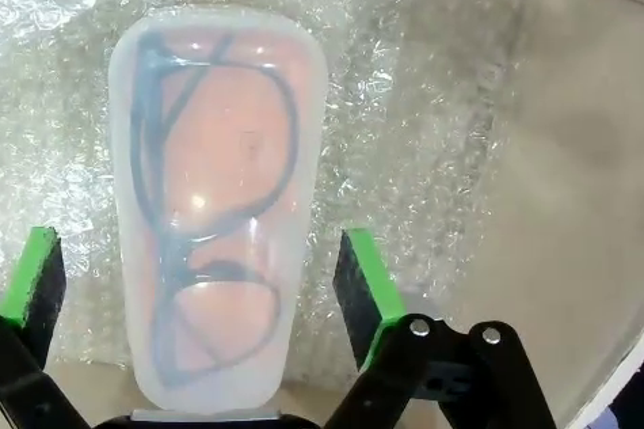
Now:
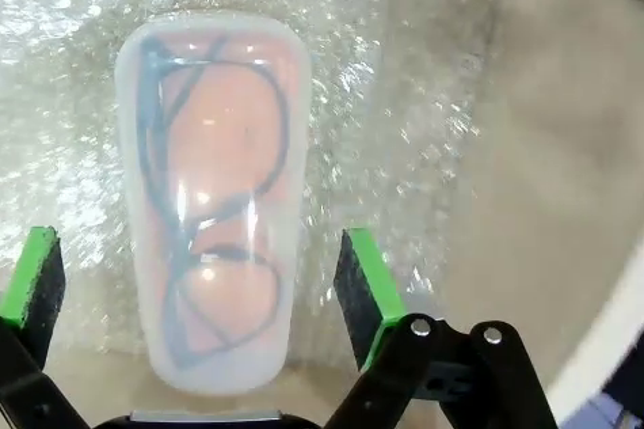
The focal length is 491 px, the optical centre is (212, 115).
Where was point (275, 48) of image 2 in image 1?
[286, 49]
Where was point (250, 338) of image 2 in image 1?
[244, 358]
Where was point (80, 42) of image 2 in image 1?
[72, 35]
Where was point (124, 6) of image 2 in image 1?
out of view
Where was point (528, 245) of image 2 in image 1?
[546, 270]
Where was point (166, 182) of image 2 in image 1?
[161, 192]
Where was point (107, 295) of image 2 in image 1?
[94, 306]
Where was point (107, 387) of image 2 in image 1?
[92, 402]
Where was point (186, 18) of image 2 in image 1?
[189, 13]
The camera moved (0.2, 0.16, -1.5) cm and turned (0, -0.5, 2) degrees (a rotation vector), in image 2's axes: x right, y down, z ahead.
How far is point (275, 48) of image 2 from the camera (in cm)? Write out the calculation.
Match in image 1: (286, 49)
Lens distortion: small
Corrected for the turn = (286, 49) rotated by (0, 0.5, -2) degrees = (288, 46)
Shift in x = 288 − 275 = 13 px
Pixels from centre = 288 − 212 = 76 px
Depth = (focal length × move right − pixels from centre × move ahead) ÷ shift = (491 × 0.2 − 76 × (-1.5)) ÷ 13 = (98.2 − (-114)) ÷ 13 = 212.2 ÷ 13 = 16.3 cm
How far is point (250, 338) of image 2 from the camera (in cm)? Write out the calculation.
Match in image 1: (244, 358)
Lens distortion: too large to triangulate
Estimated depth ≈ 19.9 cm
